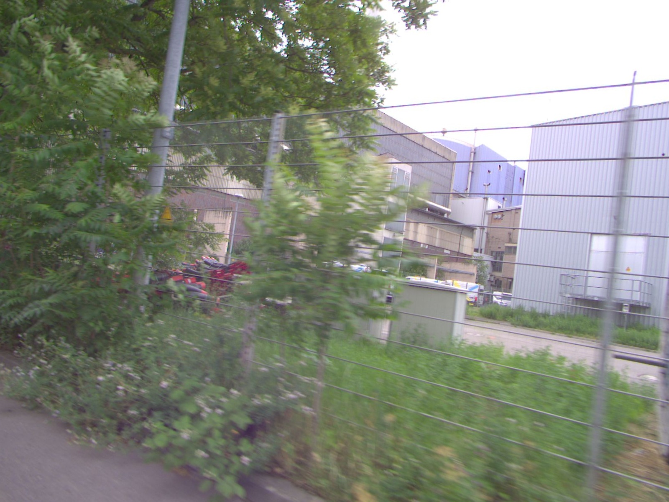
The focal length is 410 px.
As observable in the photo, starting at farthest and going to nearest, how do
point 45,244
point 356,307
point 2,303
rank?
point 2,303, point 45,244, point 356,307

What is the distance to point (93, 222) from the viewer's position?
3.79 meters

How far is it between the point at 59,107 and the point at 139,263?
1.77 metres

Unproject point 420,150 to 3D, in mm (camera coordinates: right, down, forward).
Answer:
(614, -691, 2978)

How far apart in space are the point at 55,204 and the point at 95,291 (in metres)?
1.13

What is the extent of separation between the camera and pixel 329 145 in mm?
3189

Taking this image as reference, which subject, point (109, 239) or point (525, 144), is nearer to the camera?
point (525, 144)

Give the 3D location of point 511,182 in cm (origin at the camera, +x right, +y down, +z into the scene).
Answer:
(108, -40, 252)

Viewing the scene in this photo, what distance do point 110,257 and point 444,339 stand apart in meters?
4.79

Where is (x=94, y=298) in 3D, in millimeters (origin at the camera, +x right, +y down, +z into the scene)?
(-2259, 433, 3890)

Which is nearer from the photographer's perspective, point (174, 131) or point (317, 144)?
point (317, 144)

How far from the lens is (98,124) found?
4076 millimetres

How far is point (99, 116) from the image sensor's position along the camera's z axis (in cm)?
396

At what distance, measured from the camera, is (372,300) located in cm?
285

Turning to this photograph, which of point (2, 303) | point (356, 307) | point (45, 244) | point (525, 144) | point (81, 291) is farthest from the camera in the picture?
point (2, 303)

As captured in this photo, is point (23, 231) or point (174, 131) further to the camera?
point (174, 131)

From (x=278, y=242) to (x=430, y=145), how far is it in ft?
4.02

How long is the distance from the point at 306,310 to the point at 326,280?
18.9 inches

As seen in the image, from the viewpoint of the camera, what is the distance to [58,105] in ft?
14.3

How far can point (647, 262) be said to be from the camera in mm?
21731

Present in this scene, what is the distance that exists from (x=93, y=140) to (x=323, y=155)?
335cm

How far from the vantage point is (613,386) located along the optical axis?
579 cm

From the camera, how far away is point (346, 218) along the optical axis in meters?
2.76
